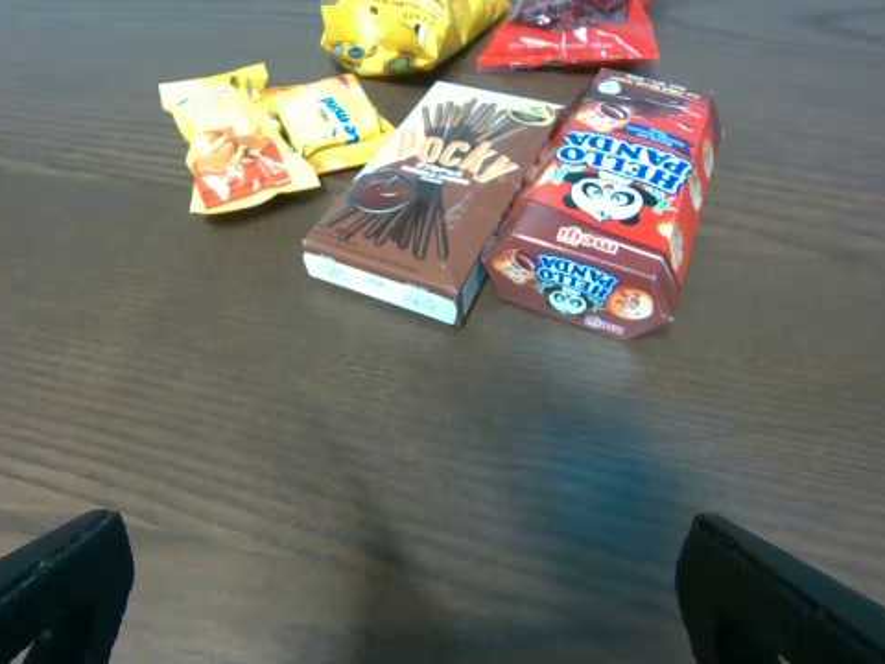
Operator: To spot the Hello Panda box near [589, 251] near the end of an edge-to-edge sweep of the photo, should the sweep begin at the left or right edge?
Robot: left
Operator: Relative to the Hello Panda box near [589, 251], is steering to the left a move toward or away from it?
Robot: away from
